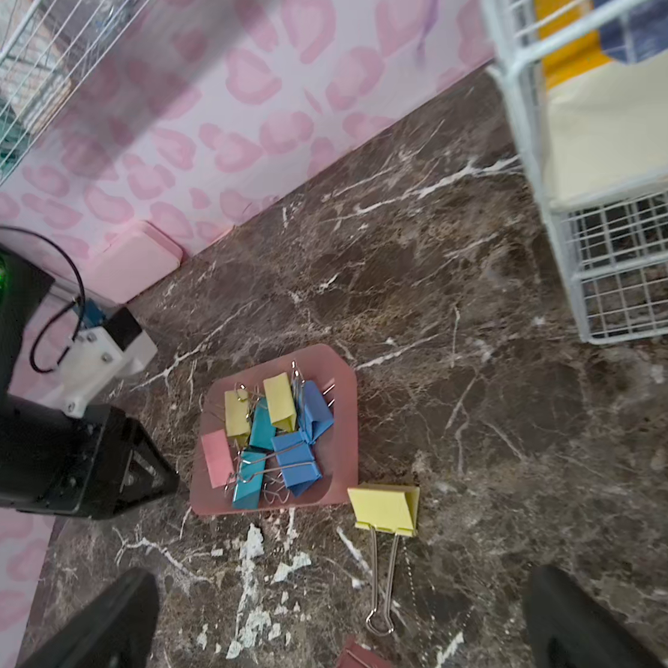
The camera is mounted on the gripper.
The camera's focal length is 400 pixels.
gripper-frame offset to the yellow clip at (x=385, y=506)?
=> 0.036 m to the right, then 0.136 m down, then 0.162 m forward
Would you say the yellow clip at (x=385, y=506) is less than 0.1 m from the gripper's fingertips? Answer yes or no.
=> no
